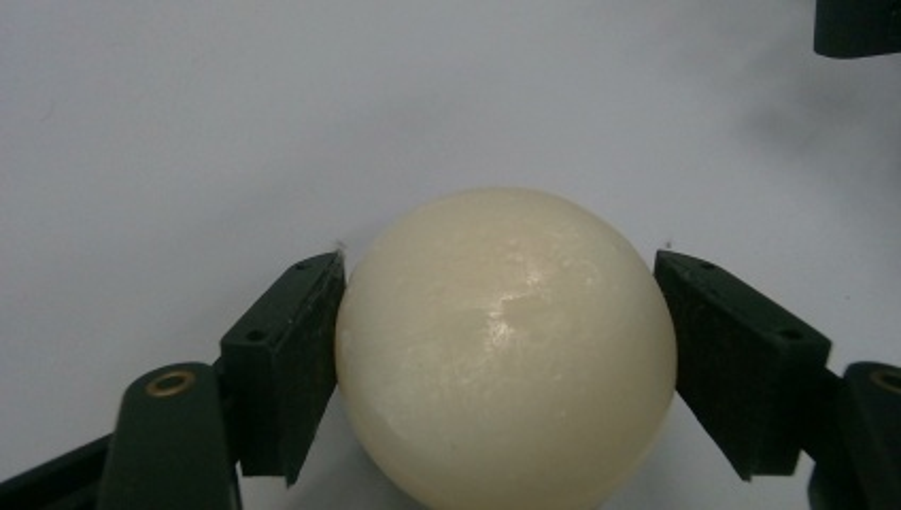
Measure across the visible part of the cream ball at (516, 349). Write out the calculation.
Real size ≈ 5.9 cm
Opposite edges: (336, 349), (674, 349)
Apparent size = 674 − 336 = 338 px
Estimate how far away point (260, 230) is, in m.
0.133
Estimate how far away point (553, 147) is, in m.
0.154
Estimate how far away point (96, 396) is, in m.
0.110
